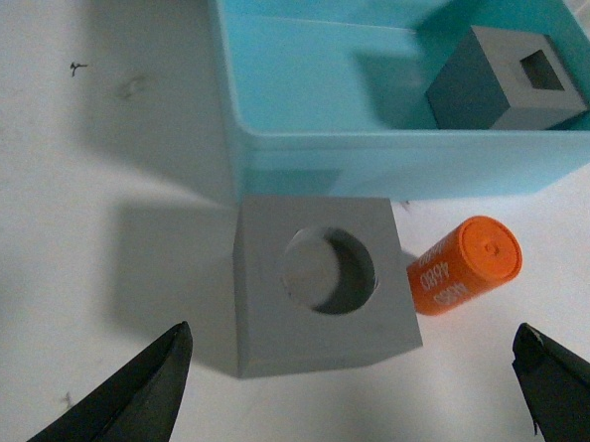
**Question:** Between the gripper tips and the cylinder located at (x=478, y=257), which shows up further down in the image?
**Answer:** the gripper tips

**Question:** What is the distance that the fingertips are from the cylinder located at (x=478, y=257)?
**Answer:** approximately 7 inches

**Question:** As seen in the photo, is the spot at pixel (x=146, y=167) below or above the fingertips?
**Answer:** above

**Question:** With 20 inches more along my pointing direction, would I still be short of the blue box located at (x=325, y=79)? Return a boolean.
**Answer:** false

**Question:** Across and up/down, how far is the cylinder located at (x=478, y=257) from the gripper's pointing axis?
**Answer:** right: 4 inches, down: 2 inches

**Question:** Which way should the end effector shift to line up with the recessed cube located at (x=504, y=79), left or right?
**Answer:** right

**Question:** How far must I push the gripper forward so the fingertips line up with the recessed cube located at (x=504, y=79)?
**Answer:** approximately 10 inches

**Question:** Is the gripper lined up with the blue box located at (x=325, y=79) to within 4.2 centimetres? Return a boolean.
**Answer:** true

